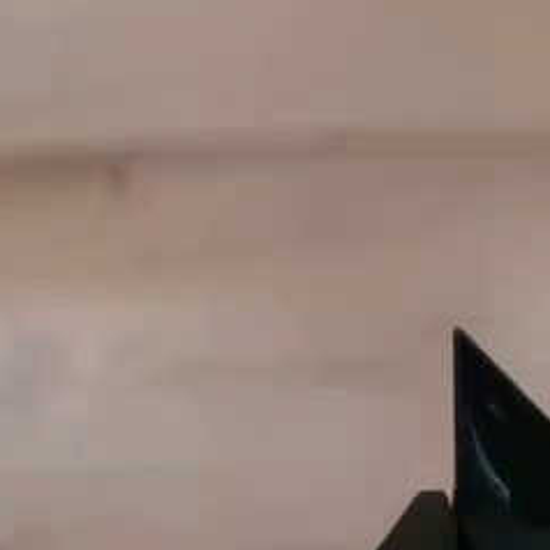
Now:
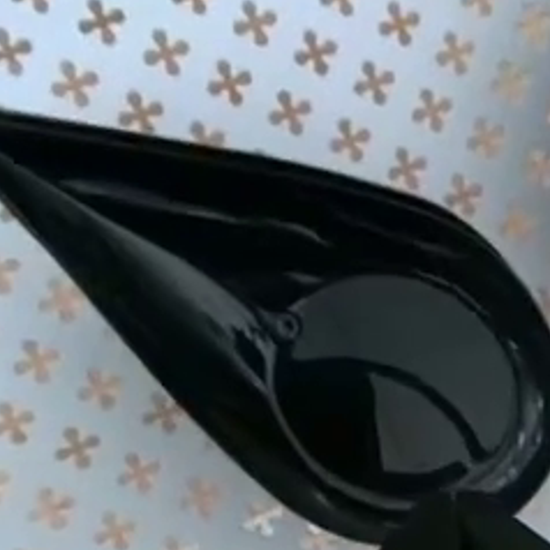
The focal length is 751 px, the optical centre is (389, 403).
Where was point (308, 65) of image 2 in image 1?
out of view
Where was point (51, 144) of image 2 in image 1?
moved
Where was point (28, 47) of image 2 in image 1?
out of view
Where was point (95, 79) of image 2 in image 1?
out of view
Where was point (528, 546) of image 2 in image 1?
on the gripper
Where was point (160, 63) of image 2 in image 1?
out of view
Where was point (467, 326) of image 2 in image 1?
out of view
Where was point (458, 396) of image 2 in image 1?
out of view
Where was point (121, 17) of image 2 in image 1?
out of view
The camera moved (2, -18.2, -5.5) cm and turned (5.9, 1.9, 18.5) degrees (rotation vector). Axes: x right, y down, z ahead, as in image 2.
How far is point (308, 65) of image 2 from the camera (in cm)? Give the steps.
Match in image 1: out of view, so can't triangulate
Depth by eye ≈ 12.9 cm
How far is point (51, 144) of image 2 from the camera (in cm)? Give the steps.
Match in image 1: it moved, so can't triangulate
Depth by eye ≈ 10.1 cm
